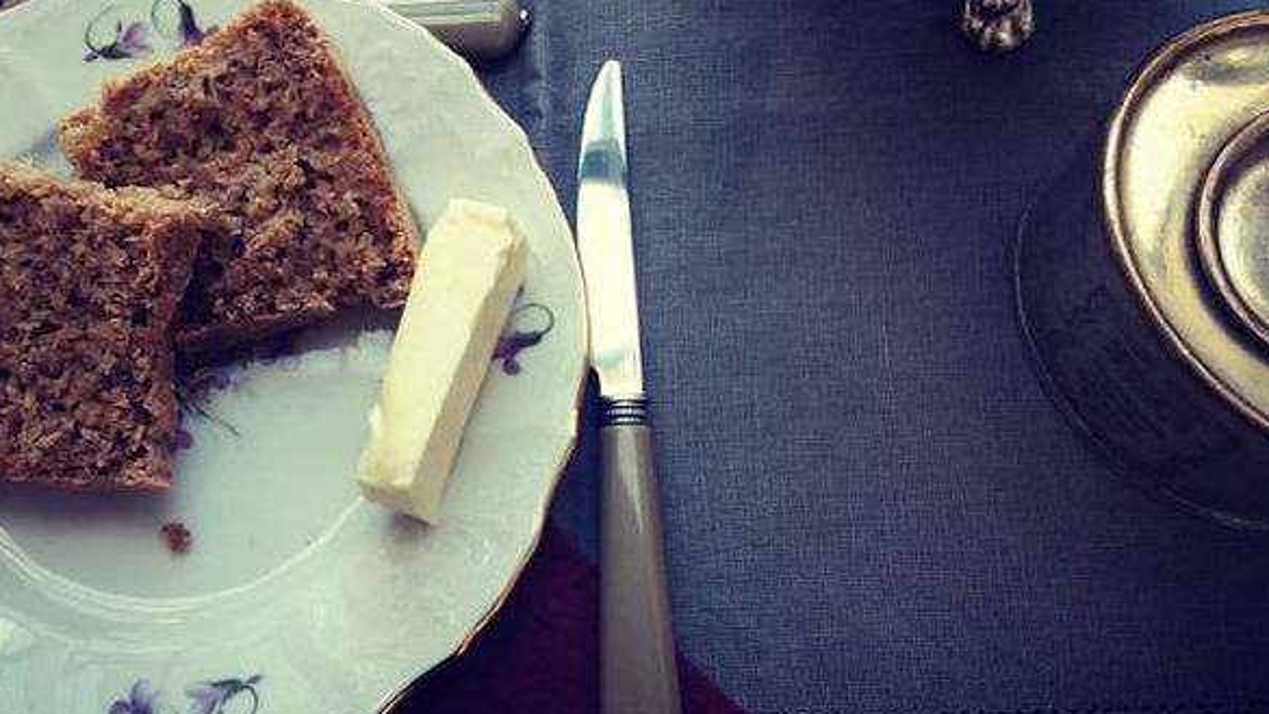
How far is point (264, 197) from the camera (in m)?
0.306
